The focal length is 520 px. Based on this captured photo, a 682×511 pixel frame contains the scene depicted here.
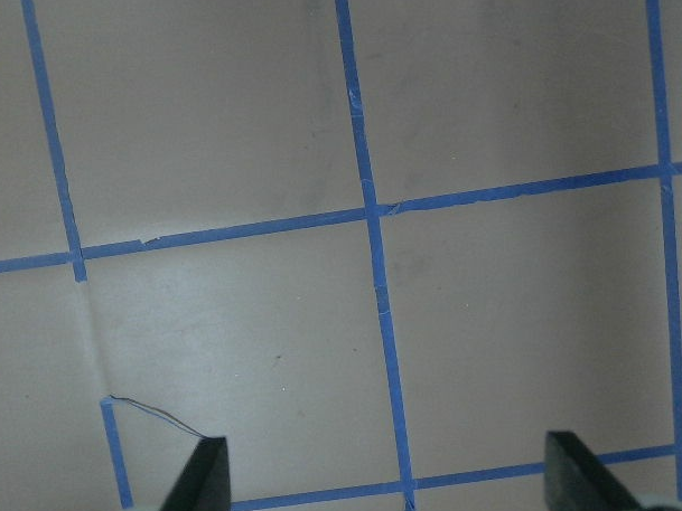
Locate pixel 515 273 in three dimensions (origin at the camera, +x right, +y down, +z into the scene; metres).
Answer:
(0.144, 0.015, 0.429)

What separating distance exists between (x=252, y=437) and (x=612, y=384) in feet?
1.020

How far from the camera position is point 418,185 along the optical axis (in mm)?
421

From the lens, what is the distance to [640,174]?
0.417 m

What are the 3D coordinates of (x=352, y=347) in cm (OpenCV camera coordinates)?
(0.9, 7.7, 43.8)

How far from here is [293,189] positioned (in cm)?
42.2

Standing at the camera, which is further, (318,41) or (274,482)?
(274,482)

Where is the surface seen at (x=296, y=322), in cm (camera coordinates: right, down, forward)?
(-3.7, 5.6, 43.6)

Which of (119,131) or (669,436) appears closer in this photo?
(119,131)

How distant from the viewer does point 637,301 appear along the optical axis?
431 millimetres

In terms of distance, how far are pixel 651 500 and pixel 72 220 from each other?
55.1cm

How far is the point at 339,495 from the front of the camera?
0.456 m

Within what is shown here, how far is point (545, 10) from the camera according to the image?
15.83 inches

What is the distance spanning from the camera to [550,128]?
16.28 inches

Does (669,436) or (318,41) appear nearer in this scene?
(318,41)

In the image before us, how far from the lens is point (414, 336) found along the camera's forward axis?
43.7 cm

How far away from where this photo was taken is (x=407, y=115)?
414 mm

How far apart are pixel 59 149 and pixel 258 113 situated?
0.163 meters

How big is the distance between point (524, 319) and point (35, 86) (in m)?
0.439

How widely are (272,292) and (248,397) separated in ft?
0.310

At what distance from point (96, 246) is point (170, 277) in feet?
0.214
